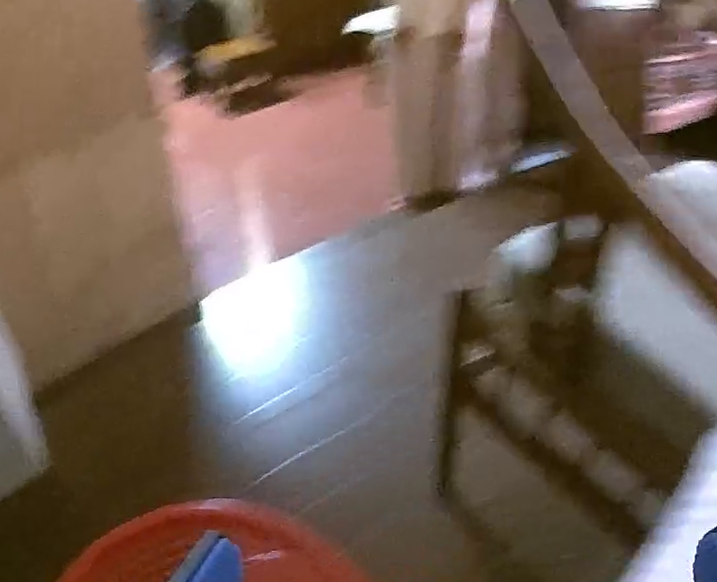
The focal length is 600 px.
dist the doorway at (273, 39) to the wooden chair at (566, 352)? Measure in centimetres.
Answer:
286
Tell me how far into the scene the doorway at (273, 39) sits, measured from the camera. Measure in centimetres.
Answer:
297
I'd like the distance from the camera to the wooden chair at (566, 352). Measure in centimetres.
Answer:
57
